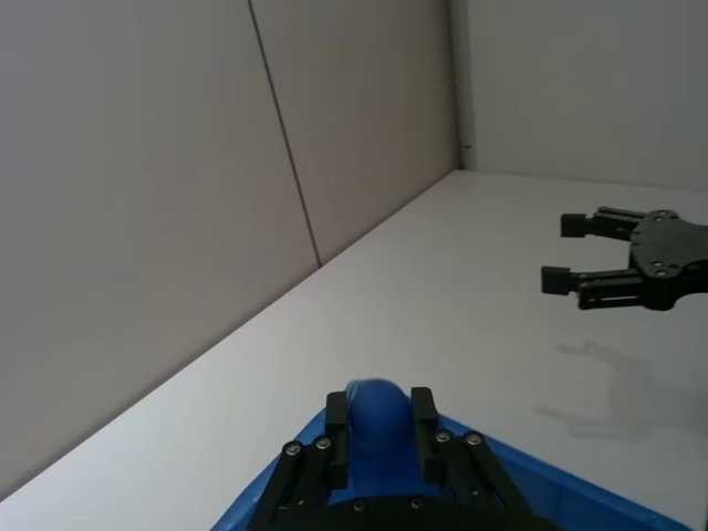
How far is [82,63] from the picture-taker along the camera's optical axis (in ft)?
1.286

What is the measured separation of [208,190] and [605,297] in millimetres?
422

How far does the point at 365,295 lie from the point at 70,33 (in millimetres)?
417

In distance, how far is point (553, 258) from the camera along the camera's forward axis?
586 millimetres

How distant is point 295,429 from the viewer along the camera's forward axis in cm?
41.6

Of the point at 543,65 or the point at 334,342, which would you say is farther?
the point at 543,65

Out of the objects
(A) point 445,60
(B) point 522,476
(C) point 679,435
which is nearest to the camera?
(B) point 522,476

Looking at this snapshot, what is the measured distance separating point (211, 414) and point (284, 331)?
0.135m

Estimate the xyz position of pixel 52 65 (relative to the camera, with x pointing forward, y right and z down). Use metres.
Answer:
(0.375, -0.264, -0.168)

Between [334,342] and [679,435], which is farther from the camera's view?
[334,342]

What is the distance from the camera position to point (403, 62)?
727 mm

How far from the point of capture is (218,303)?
0.554 metres

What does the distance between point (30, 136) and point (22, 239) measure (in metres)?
0.090

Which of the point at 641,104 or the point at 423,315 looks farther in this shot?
the point at 641,104

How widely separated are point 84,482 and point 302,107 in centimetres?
49.2

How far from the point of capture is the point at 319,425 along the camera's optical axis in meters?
0.318

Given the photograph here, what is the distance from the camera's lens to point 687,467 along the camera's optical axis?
0.321 m

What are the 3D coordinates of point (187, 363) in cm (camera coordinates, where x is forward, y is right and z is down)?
(53.3, -20.7, 12.8)

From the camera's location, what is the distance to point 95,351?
447mm

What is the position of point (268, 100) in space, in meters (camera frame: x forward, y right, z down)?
(0.554, -0.112, -0.202)

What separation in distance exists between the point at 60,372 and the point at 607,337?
0.550 meters

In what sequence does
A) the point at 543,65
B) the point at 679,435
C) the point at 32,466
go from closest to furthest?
the point at 679,435 → the point at 32,466 → the point at 543,65

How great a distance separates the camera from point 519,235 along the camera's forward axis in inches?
25.73
